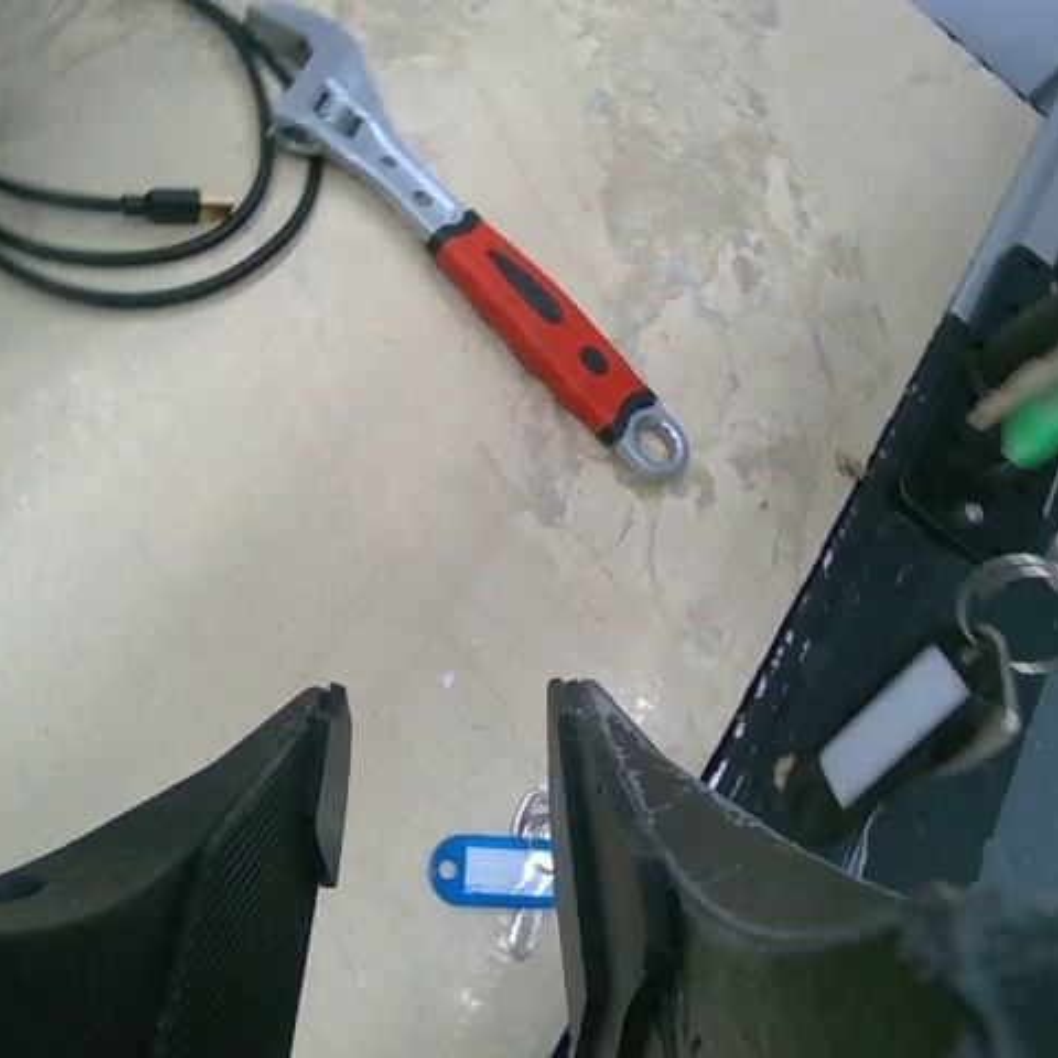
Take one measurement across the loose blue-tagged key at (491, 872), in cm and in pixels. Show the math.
Real span ~ 2.2 cm
Edges: (490, 907), (493, 837)
Apparent span = sqrt((493 - 490)**2 + (907 - 837)**2) = 70 px
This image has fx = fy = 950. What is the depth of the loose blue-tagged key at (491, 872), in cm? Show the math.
Depth = focal length * real span / apparent span = 950 * 2.2 / 70 = 29.9 cm
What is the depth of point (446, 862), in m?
0.308
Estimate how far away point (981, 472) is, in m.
0.436
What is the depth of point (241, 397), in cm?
34.1
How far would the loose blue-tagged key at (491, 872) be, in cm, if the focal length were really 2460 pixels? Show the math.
Depth = focal length * real span / apparent span = 2460 * 2.2 / 70 = 77.3 cm
